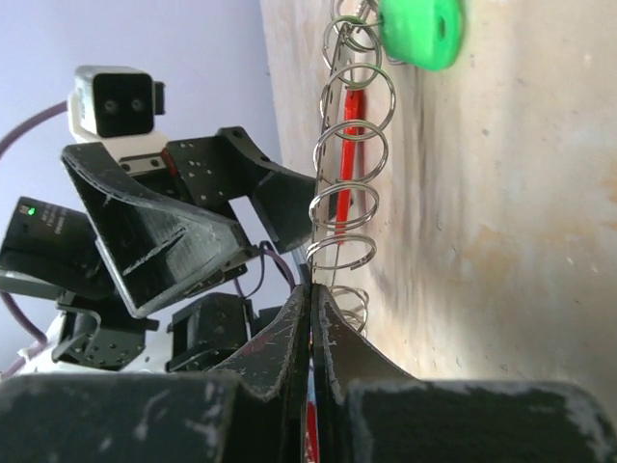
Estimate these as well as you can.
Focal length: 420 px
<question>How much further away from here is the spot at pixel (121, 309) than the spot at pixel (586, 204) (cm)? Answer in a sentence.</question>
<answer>The depth of the spot at pixel (121, 309) exceeds that of the spot at pixel (586, 204) by 26.9 cm.</answer>
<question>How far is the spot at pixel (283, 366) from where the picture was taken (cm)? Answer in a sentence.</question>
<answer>From the lens, the spot at pixel (283, 366) is about 7.8 cm away.</answer>
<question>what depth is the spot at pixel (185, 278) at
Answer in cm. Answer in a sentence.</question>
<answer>Seen from the camera, the spot at pixel (185, 278) lies at a depth of 20.6 cm.</answer>
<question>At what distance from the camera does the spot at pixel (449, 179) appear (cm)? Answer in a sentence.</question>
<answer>The spot at pixel (449, 179) has a depth from the camera of 12.0 cm.</answer>
